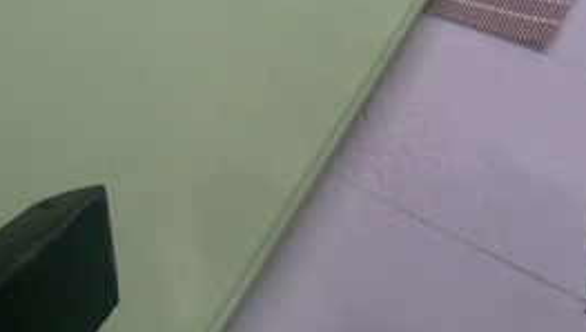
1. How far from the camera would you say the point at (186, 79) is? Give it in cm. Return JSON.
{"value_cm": 22.6}
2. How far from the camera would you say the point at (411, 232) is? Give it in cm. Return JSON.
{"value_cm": 17.7}
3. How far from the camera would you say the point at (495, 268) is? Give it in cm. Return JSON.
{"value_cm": 16.7}
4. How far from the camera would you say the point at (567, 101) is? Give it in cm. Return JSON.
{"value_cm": 19.1}
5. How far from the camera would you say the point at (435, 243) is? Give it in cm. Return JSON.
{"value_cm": 17.4}
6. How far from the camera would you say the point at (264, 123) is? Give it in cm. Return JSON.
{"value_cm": 20.8}
